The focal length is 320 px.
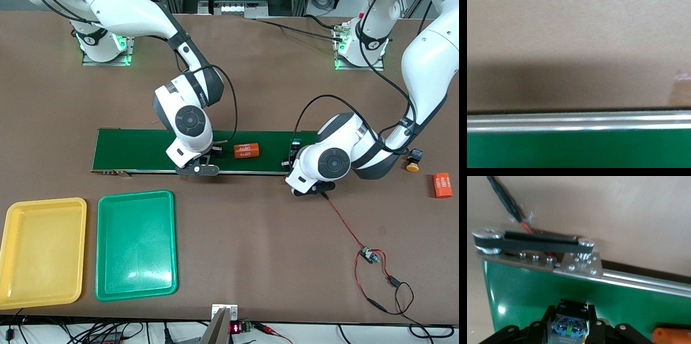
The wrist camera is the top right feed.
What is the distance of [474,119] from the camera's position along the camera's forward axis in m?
0.158

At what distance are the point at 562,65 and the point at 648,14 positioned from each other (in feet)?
0.201

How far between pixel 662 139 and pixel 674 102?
0.239 feet

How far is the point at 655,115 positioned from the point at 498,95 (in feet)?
0.355

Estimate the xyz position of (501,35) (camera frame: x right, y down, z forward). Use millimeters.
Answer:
(-47, -29, 207)

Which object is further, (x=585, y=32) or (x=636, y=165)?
(x=585, y=32)

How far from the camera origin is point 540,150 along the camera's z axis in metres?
0.144

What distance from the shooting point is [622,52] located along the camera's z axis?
0.669 ft

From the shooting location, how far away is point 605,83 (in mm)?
208

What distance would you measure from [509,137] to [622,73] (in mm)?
91

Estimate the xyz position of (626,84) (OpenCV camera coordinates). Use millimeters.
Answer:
(30, 1, 207)

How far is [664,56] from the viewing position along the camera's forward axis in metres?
0.203

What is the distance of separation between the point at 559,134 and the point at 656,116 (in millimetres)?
46

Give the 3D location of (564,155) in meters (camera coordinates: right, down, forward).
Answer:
(-0.006, 0.032, 0.144)

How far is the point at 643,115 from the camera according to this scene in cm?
15.3

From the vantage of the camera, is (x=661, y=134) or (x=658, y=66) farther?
(x=658, y=66)

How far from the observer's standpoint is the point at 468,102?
0.215 m

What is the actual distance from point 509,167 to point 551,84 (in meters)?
0.076

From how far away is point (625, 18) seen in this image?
20.1cm

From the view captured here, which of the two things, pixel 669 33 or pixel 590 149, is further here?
pixel 669 33

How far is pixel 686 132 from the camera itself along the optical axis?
139 mm
